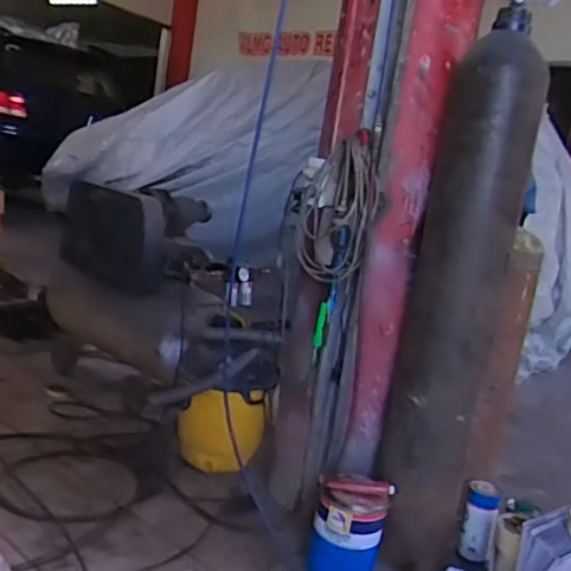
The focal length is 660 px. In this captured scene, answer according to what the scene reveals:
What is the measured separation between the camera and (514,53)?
1558 millimetres

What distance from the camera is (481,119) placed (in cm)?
154.0

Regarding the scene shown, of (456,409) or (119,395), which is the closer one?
(456,409)

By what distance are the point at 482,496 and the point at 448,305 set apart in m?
0.599

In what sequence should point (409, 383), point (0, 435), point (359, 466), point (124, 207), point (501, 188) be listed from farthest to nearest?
point (124, 207) > point (0, 435) > point (359, 466) > point (409, 383) > point (501, 188)

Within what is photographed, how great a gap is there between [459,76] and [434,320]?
604 mm

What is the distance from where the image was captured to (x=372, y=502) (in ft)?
5.332

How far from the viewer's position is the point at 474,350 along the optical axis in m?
1.594

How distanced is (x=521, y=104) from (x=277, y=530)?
4.117 feet

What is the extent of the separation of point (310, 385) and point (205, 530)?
473 millimetres

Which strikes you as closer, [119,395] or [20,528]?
[20,528]

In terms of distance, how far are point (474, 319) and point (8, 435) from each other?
1565 mm

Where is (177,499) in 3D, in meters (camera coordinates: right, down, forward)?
(-0.307, 0.606, 1.901)

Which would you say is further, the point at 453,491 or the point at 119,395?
the point at 119,395

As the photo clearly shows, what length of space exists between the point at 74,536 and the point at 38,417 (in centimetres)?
77.7

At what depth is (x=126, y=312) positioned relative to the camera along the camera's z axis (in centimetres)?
263.4

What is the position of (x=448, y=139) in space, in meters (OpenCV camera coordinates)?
(0.410, -0.368, 1.642)

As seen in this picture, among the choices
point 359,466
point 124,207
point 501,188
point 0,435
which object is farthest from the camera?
point 124,207

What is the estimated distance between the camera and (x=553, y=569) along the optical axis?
141.9 cm

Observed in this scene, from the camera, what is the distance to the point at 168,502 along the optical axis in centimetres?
188.0

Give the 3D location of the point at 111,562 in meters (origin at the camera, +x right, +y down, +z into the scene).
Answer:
(-0.402, 0.641, 1.561)

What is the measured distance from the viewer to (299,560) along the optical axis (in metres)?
1.705

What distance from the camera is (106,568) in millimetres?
1538
